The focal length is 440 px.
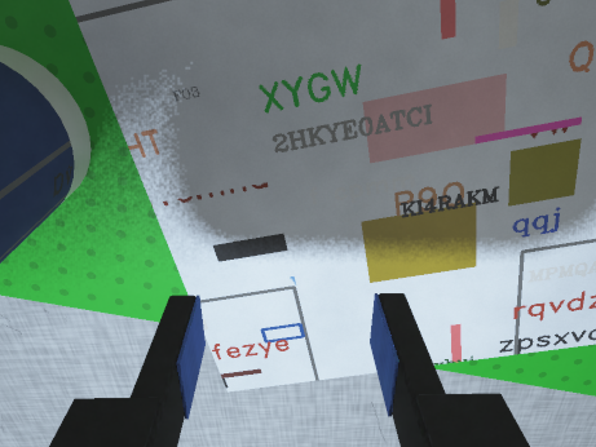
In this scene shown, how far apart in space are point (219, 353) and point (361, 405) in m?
0.09

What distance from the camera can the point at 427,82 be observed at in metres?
0.16

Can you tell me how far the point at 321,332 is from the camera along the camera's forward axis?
0.22 metres

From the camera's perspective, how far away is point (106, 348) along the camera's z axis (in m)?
0.22

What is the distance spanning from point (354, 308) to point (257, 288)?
4.7cm

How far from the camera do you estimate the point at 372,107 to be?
0.535ft

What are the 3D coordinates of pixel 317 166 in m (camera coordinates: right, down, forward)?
(0.008, -0.023, 0.174)

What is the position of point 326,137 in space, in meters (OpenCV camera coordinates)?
(0.011, -0.033, 0.168)

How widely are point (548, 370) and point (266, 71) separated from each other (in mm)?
206

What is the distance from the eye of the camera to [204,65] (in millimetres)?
155

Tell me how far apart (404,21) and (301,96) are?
0.04m

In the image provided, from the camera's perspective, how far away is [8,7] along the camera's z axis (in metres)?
0.15

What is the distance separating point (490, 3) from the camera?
146 millimetres

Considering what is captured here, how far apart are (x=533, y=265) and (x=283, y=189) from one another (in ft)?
0.38

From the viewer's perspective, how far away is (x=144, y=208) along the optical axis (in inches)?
7.23

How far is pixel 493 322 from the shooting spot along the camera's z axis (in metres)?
0.21

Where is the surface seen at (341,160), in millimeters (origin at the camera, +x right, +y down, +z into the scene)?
(17, -25, 173)
